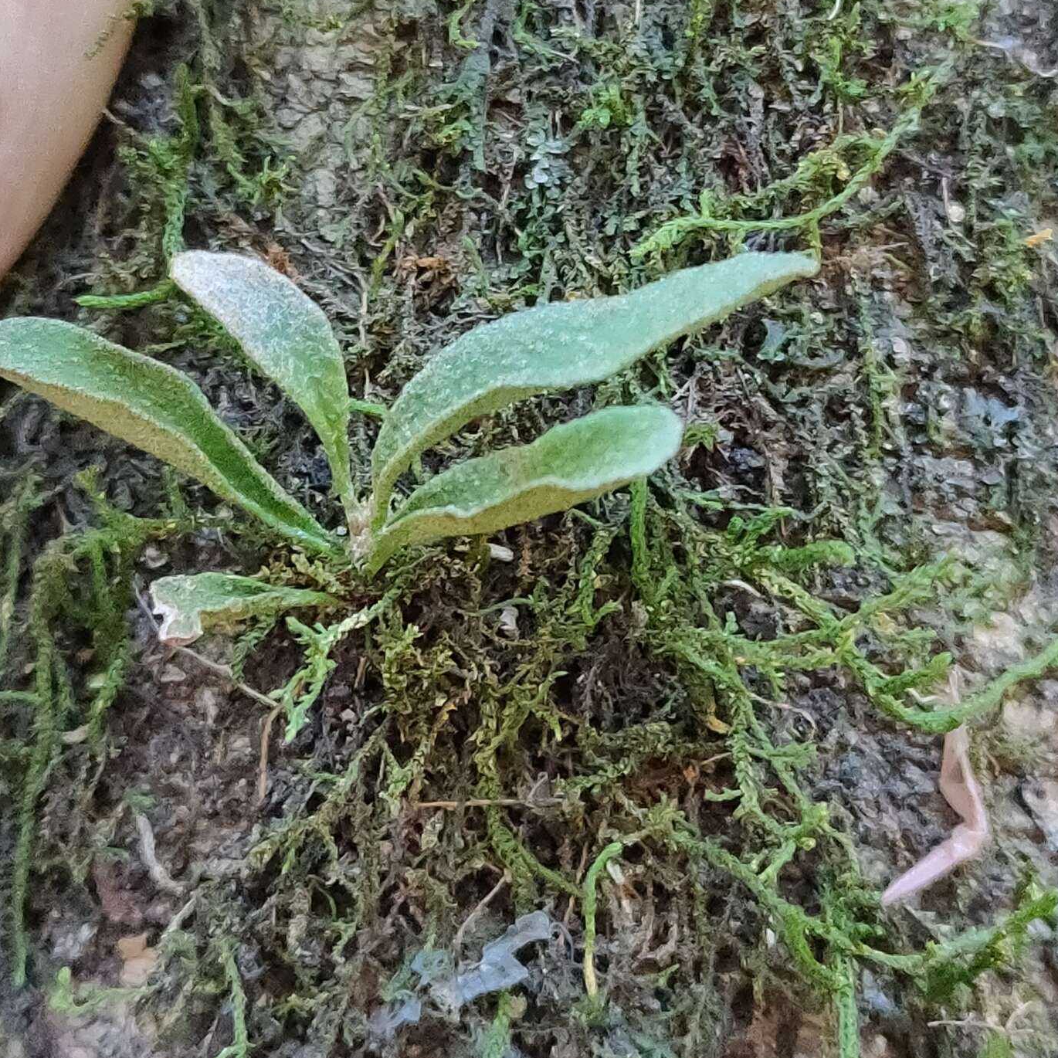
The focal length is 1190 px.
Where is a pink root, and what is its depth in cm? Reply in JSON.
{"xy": [961, 835], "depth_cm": 5.4}
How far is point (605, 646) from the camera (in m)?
0.06
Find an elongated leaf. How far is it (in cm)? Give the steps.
Location: (563, 351)
Opposite edges: (379, 433), (806, 253)
Apparent span = √((806 − 379)² + (433 − 253)²) = 463 px
Real span ≈ 1.9 cm
Depth = focal length × real span ÷ apparent span = 1190 × 1.9 ÷ 463 = 4.9 cm
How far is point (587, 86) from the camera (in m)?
0.06
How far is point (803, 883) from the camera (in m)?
0.06
